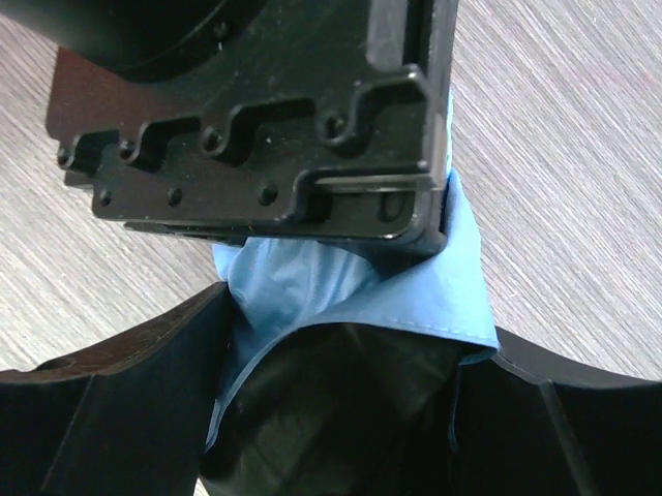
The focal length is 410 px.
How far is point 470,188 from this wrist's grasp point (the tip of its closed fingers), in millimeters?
146

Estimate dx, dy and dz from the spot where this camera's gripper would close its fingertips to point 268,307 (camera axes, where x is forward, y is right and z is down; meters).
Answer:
(-0.030, -0.016, 0.000)

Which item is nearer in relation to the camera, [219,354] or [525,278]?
[219,354]

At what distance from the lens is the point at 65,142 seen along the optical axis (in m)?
0.077

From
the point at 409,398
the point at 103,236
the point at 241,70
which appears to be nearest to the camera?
the point at 241,70

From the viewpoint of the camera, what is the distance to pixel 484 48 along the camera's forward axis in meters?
0.254

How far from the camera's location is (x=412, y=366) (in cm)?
9.7

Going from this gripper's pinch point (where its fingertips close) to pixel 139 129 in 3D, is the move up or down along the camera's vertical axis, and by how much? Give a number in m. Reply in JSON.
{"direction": "up", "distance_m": 0.038}

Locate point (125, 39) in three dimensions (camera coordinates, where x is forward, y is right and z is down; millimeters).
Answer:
(55, -28, -28)

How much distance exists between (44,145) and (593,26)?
344mm

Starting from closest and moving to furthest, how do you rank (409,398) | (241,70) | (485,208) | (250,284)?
(241,70) < (409,398) < (250,284) < (485,208)

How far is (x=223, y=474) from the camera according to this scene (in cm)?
12.5

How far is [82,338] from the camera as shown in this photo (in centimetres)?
22.1

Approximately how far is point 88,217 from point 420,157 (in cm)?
22.7

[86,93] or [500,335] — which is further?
[500,335]

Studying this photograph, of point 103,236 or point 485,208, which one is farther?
point 485,208

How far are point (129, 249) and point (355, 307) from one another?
178 millimetres

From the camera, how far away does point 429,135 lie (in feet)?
0.159

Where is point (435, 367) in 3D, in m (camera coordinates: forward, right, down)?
(0.097, 0.025, 0.029)

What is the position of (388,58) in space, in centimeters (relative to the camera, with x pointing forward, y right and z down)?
(5.0, 0.7, -2.4)

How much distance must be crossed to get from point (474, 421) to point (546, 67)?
0.823ft

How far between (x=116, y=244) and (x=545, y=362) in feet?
0.716

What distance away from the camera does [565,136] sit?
261 mm

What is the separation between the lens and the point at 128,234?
8.84 inches

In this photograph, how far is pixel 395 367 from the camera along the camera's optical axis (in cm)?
9.8

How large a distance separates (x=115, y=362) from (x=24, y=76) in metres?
0.221

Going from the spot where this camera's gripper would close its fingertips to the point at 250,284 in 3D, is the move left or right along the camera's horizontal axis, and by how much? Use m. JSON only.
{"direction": "left", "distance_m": 0.021}
